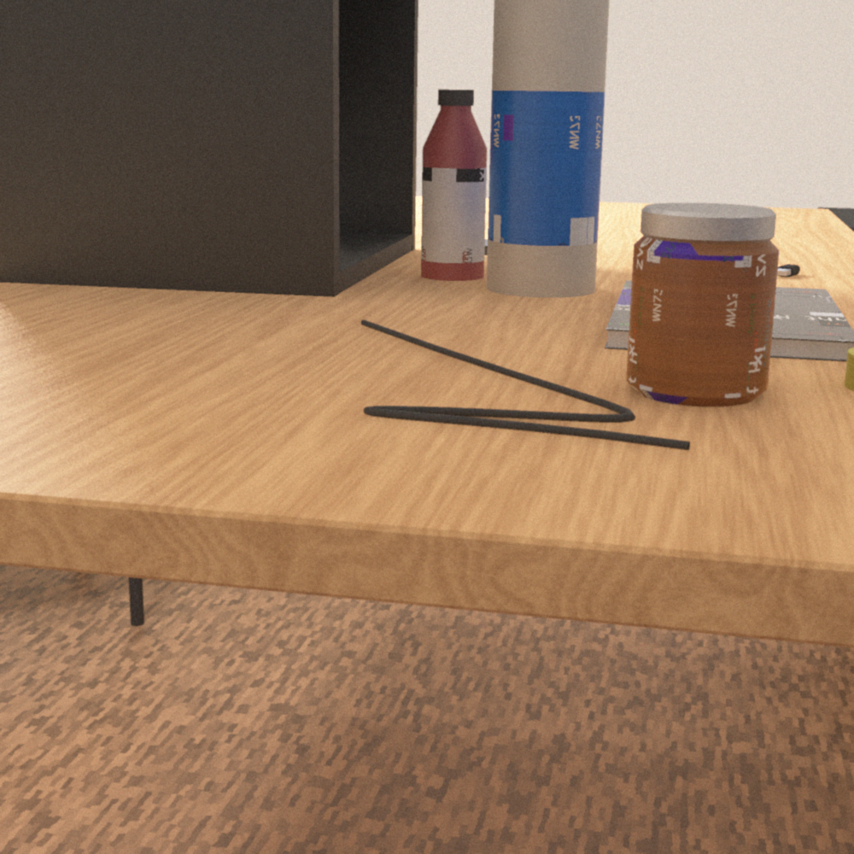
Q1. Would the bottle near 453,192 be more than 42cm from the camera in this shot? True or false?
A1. true

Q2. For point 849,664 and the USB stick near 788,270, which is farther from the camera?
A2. point 849,664

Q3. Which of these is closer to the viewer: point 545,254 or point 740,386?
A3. point 740,386

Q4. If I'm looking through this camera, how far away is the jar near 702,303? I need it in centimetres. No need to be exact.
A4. approximately 62cm

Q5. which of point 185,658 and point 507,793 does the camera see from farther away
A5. point 185,658

